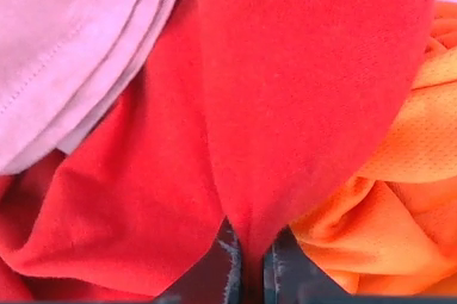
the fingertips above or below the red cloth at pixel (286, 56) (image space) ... Below
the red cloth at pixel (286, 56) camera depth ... 13.0 centimetres
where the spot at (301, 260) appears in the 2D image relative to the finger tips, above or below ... Below
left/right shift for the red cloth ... Right by 0.9 centimetres
